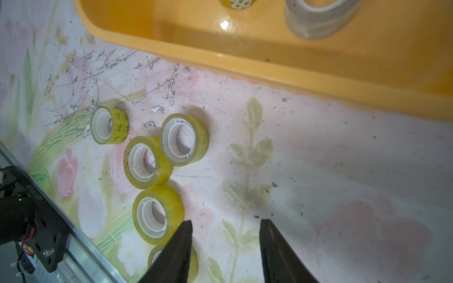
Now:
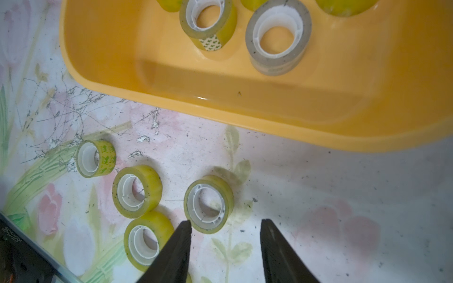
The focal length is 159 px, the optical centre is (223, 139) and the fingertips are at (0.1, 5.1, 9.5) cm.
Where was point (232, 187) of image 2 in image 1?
[249, 168]
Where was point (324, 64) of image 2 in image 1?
[382, 26]
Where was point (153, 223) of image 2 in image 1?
[162, 197]
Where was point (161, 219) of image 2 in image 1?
[170, 194]
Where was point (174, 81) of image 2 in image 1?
[194, 42]
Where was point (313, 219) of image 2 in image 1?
[343, 214]
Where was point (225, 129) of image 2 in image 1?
[247, 103]
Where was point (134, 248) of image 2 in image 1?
[142, 219]
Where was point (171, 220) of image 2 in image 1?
[180, 196]
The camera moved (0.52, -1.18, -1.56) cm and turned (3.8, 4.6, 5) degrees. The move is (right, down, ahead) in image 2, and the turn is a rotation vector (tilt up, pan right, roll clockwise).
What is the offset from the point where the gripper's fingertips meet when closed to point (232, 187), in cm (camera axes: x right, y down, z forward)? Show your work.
Same point in image 1: (249, 168)
Lens distortion: small, but non-square pixels can throw off triangulation
Depth by eye ≈ 14.7 cm
Right of the camera ≈ 0.8 cm
Down from the camera ≈ 4.2 cm
From the fingertips = (right, down, depth) − fingertips = (0.8, 4.2, 14.7) − (0.1, 5.1, 9.5) = (0.7, -0.9, 5.2) cm
Between the fingers? no
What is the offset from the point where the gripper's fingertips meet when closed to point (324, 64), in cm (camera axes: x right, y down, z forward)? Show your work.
Same point in image 1: (382, 26)
Lens distortion: small
With the camera's turn undone = (382, 26) rotated by (-3.8, -4.6, -5) degrees = (344, 37)
Parallax in y = 37 − 64 = -27 px
Pixels from centre = 37 − 139 = -102 px
Depth = (focal length × move down − pixels from centre × move ahead) / parallax = (159 × (-1.18) − (-102) × (-1.56)) / (-27) = (-187.62 − 159.12) / (-27) = -346.74 / (-27) = 12.8 cm
Right of the camera ≈ 8.1 cm
Down from the camera ≈ -5.6 cm
From the fingertips = (right, down, depth) − fingertips = (8.1, -5.6, 12.8) − (0.1, 5.1, 9.5) = (8.0, -10.7, 3.3) cm
Between the fingers? no
